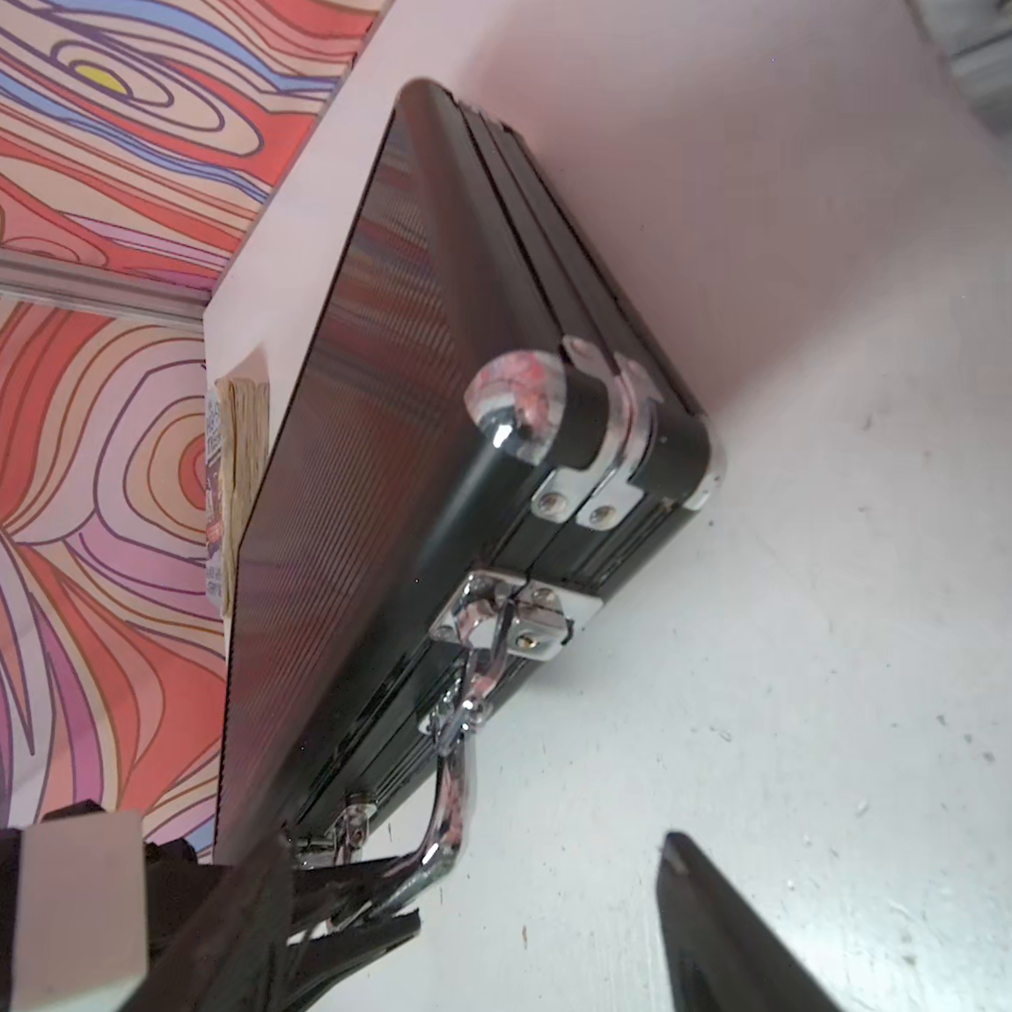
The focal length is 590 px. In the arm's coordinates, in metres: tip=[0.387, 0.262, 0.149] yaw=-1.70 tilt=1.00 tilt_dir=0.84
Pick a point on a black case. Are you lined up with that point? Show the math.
Black case: at (407, 489)
Spot straight below the gripper: (833, 719)
Gap right in the picture ≈ -0.056 m
Gap up in the picture ≈ 0.061 m
Picture right, in the arm's axes = (cos(yaw), sin(yaw)) = (cos(-1.70), sin(-1.70)) = (-0.129, -0.992)
Picture up, in the arm's axes = (-sin(yaw), cos(yaw)) = (0.992, -0.129)
Move = gap right · picture right + gap up · picture up = -0.056 · (-0.129, -0.992) + 0.061 · (0.992, -0.129) = (0.068, 0.048) m
Target = tip + move = (0.387, 0.262) + (0.068, 0.048) = (0.455, 0.310) m
Distance to move = √(0.068² + 0.048²) = 0.083 m
Lined up (within 0.02 m)? 0.083 ≥ 0.02, so no
